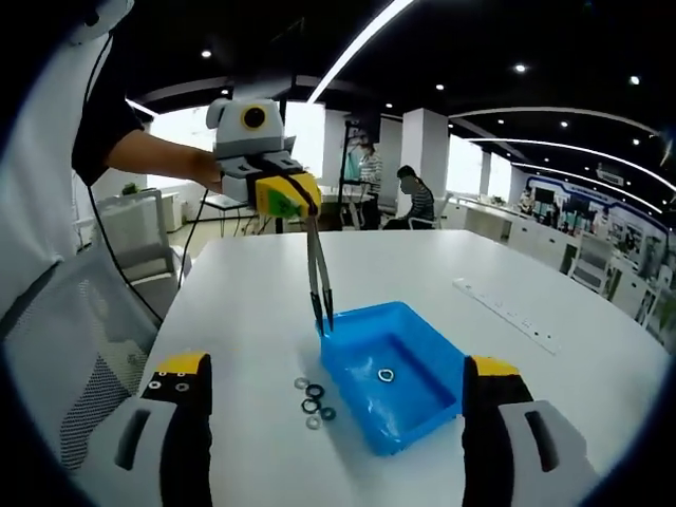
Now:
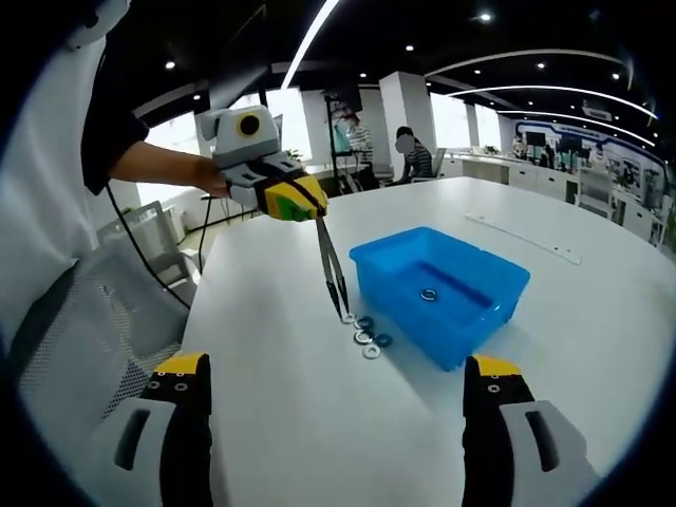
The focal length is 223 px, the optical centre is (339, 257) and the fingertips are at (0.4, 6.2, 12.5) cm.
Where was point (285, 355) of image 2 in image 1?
[235, 401]
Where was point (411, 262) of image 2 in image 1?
[380, 334]
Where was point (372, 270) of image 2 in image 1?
[336, 341]
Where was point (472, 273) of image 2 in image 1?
[437, 360]
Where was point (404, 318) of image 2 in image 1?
[352, 396]
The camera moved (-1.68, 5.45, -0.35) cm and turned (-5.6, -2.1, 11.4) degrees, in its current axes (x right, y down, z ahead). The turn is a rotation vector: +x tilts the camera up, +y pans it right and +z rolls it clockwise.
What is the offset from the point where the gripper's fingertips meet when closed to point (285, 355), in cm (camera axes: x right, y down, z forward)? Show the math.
Match in image 1: (235, 401)
Lens distortion: too large to triangulate
Depth ≈ 19.2 cm
Right of the camera ≈ -5.1 cm
Down from the camera ≈ 9.2 cm
Offset = (right, down, depth) - fingertips = (-5.1, 9.2, 19.2) - (0.4, 6.2, 12.5) = (-5.5, 3.0, 6.7) cm
Would closing now pinch that exact spot? no
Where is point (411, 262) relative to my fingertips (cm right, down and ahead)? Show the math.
Match in image 1: (380, 334)
Lens distortion: too large to triangulate
Depth ≈ 29.6 cm
Right of the camera ≈ 9.9 cm
Down from the camera ≈ 0.6 cm
Offset = (right, down, depth) - fingertips = (9.9, 0.6, 29.6) - (0.4, 6.2, 12.5) = (9.5, -5.6, 17.1) cm
Would closing now pinch that exact spot? no
